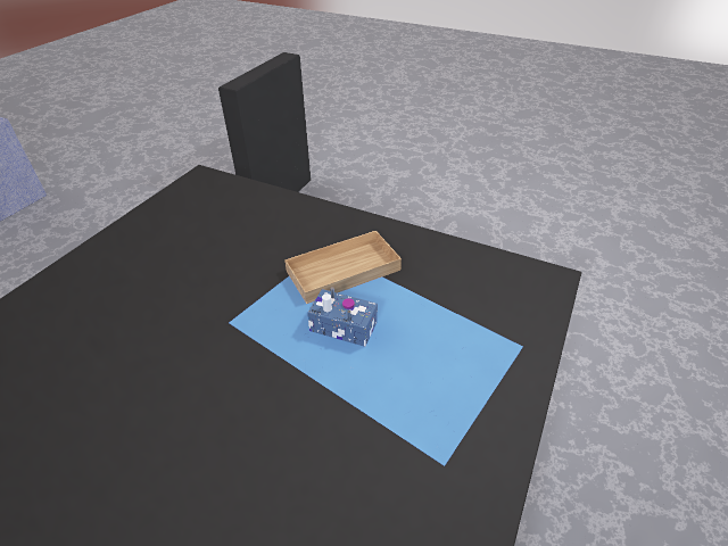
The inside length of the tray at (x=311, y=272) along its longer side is 25 centimeters.
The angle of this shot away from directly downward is 48 degrees.
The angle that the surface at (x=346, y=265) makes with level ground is 0 degrees.
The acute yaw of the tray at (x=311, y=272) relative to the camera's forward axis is 63 degrees.
